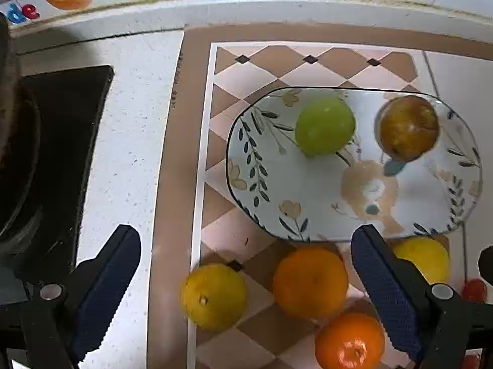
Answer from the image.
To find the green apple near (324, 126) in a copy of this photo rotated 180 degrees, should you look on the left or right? left
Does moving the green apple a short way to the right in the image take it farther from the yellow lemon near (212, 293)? yes
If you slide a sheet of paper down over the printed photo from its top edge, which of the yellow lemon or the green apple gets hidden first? the green apple
